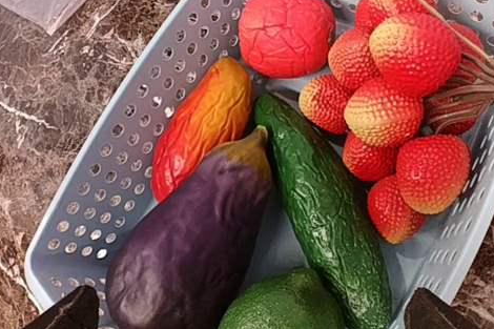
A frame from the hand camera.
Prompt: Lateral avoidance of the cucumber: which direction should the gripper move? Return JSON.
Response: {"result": "left"}

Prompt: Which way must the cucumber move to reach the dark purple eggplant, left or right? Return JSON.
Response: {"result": "left"}

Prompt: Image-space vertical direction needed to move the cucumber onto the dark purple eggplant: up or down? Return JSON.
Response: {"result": "down"}

